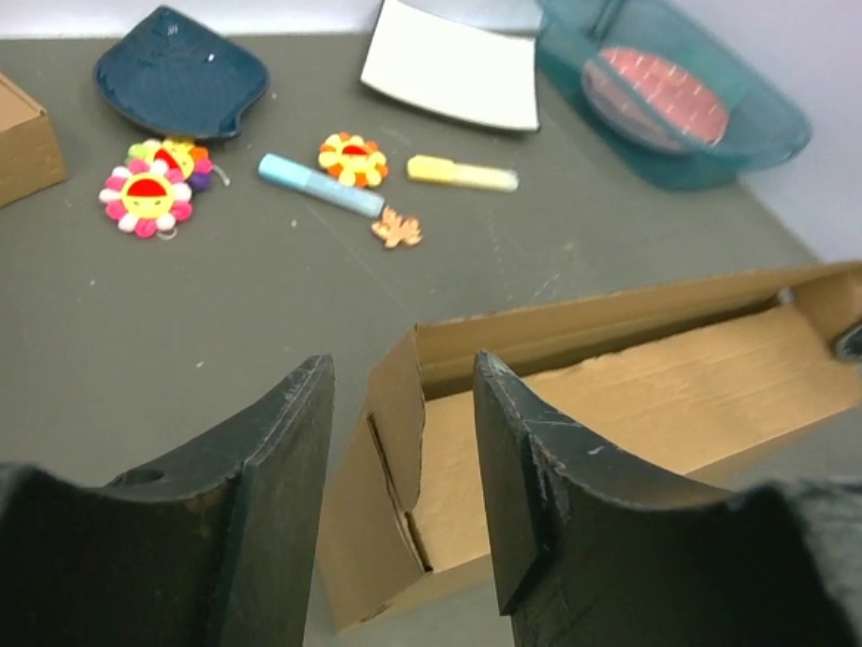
If a curtain were drawn across the photo starting from the right edge, would the blue tube at pixel 280,171 be hidden before the centre is?
Answer:
no
Suppose the box at pixel 706,373 gets bumped leftward in the photo. Does that move it toward the centre?
Answer:
yes
To centre the blue tube at pixel 280,171 in a zoomed-in view, which direction should the image itself be dragged, right or left?
Answer:
right
After mirroring the image top-to-bottom, is the box at pixel 706,373 on the left or right side?
Answer:
right
